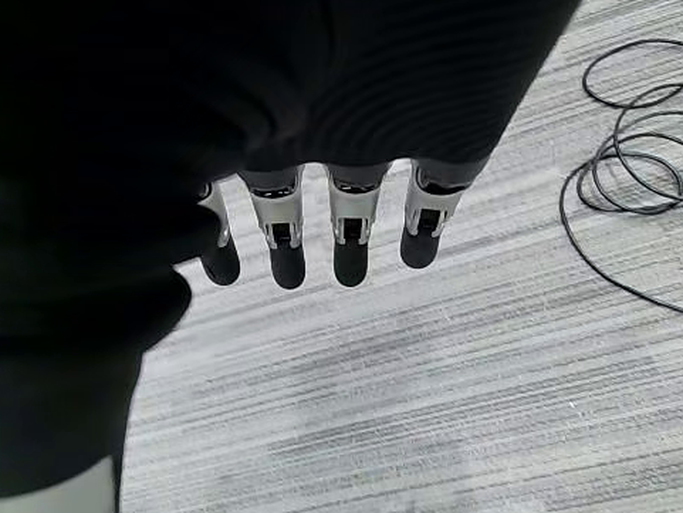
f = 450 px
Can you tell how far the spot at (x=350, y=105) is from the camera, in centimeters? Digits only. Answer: 7.8
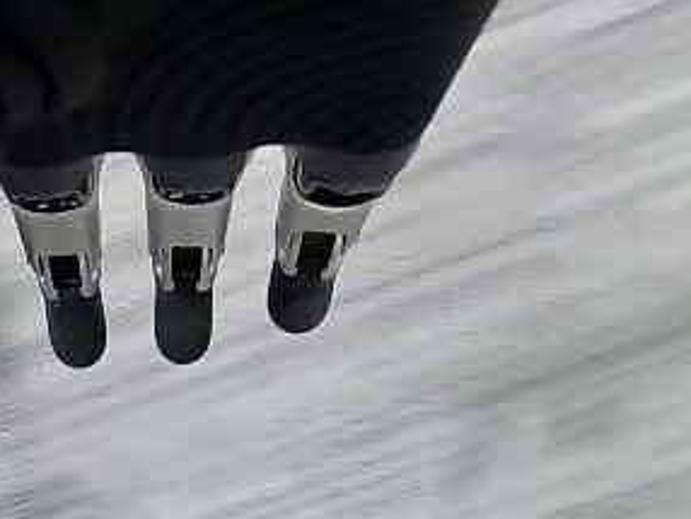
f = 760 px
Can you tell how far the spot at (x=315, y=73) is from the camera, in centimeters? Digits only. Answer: 7.6
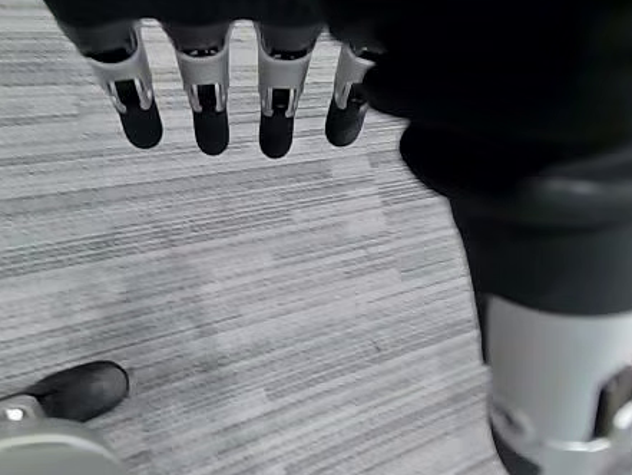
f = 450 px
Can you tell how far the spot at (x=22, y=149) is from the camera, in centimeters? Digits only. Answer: 55.5
